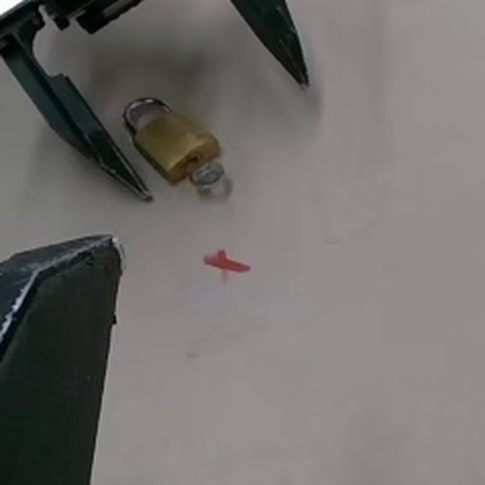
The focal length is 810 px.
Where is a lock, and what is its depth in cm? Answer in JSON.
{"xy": [174, 143], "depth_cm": 27.6}
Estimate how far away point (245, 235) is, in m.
0.262
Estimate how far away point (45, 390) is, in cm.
7.3
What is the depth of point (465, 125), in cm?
28.6
